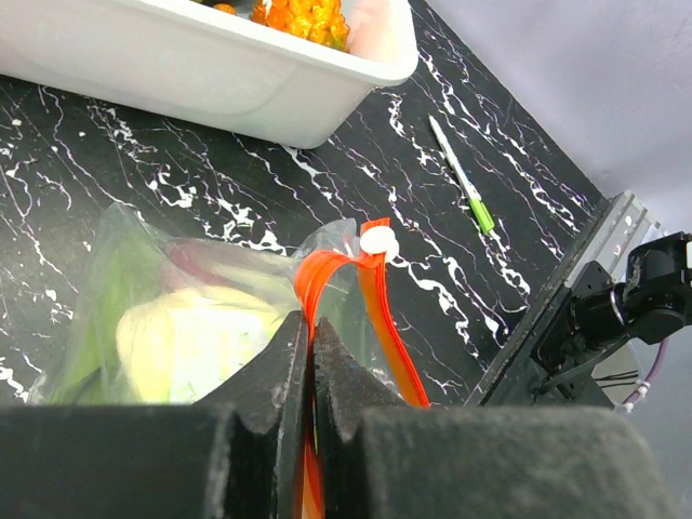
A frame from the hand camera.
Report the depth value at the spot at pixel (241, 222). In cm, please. 42.4
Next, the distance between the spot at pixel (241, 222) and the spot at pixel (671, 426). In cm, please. 56.8
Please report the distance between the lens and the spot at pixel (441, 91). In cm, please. 64.3
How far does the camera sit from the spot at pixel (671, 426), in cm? 58.5
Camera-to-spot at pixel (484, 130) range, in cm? 65.2
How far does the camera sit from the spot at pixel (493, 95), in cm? 69.7
